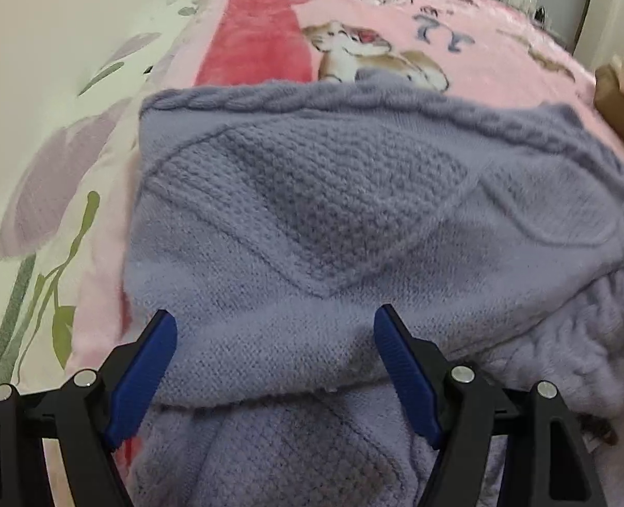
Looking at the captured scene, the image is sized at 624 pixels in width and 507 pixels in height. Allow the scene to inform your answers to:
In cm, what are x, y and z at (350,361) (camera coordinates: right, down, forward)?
(1.5, 4.1, 11.6)

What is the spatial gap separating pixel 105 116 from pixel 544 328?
0.492 meters

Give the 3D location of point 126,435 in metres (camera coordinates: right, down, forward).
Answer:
(-0.045, 0.047, 0.060)

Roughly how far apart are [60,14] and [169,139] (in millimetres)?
479

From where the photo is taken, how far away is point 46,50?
0.281 meters

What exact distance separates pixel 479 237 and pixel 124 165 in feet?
0.819

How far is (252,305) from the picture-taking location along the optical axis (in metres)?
0.130

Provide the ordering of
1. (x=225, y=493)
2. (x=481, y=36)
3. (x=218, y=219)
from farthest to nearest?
(x=481, y=36) → (x=218, y=219) → (x=225, y=493)

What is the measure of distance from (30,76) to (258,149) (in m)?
0.436

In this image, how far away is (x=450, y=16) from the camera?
549 mm

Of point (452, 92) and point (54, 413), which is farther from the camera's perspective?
point (452, 92)

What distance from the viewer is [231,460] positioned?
10.6 cm

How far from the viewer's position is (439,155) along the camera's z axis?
147 mm

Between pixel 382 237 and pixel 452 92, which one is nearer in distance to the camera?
pixel 382 237

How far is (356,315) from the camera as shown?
5.11 inches

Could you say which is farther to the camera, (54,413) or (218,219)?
(218,219)

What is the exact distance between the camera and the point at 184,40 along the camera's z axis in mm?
363

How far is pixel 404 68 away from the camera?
0.325 metres

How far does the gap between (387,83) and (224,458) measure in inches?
8.58

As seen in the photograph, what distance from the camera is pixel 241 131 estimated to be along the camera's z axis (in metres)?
0.153

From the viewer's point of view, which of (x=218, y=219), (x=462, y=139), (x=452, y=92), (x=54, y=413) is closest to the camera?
(x=54, y=413)

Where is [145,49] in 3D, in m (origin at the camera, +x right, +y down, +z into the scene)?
(-0.307, -0.387, 0.451)

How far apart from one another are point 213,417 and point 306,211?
0.098m
